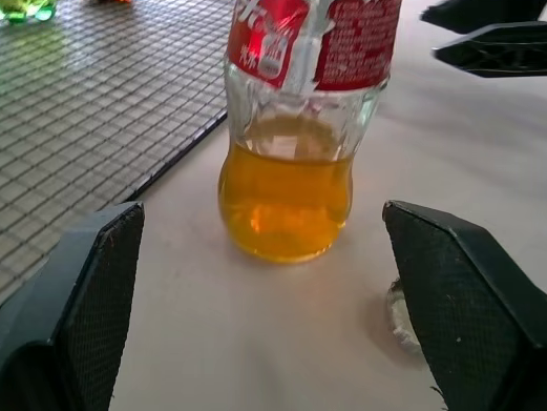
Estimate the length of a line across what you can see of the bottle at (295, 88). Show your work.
Actual span: about 5.4 cm
Endpoints: (225, 76), (376, 103)
Apparent span = sqrt((376 - 225)^2 + (103 - 76)^2) = 153 px
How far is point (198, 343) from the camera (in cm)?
13.5
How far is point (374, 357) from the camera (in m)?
0.134
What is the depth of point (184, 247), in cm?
16.8
